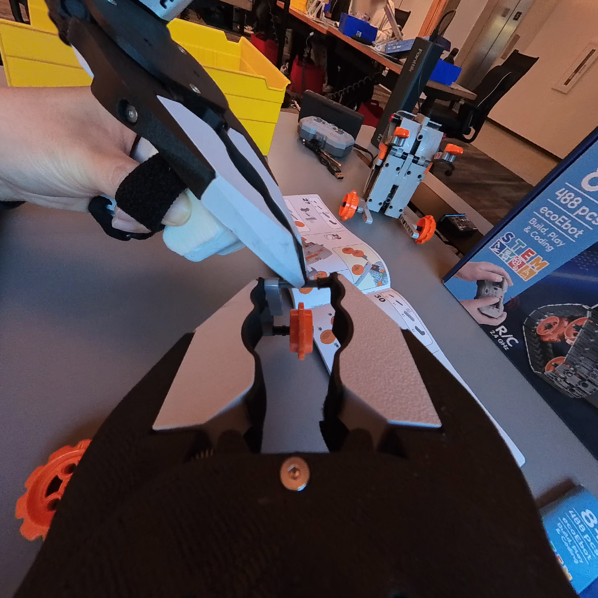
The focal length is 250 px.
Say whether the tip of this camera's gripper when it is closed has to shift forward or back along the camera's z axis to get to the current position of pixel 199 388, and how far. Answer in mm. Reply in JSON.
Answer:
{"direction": "back", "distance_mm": 81}

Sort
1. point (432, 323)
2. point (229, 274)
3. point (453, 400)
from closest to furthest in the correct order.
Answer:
1. point (453, 400)
2. point (229, 274)
3. point (432, 323)

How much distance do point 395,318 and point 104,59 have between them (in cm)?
25.5

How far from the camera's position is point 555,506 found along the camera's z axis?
181 millimetres

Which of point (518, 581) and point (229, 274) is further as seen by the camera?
point (229, 274)

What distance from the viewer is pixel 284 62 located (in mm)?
3460

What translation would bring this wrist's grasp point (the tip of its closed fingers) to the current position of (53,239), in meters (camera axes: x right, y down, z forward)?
(-0.206, -0.037, 0.060)

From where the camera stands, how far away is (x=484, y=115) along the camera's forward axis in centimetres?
229.9

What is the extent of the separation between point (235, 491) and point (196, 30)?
1.964ft

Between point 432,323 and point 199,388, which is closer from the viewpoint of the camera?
point 199,388

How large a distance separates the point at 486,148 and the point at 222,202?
5744 millimetres

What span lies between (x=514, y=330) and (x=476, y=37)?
288.62 inches

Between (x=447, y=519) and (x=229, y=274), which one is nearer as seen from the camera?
(x=447, y=519)

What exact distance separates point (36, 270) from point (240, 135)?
187 mm

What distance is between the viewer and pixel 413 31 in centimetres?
453.8

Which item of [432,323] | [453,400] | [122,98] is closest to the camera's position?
[453,400]

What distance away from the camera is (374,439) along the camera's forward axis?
65mm

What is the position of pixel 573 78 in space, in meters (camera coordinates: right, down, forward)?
(4.735, -3.800, 4.332)

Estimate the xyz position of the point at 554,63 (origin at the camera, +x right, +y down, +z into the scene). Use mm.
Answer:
(4612, -4252, 4534)

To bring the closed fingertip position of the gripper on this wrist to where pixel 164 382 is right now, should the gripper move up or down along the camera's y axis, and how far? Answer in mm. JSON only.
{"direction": "down", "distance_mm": 38}

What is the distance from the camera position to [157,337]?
0.609 ft

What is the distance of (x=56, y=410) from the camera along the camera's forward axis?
14.5cm

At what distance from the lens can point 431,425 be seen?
6.3 cm

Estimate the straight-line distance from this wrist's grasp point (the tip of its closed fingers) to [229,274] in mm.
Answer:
109

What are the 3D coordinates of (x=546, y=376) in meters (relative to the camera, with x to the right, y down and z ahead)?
(0.236, 0.074, 0.240)

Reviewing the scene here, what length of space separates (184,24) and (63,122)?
43.2 centimetres

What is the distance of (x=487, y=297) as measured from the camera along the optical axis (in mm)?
275
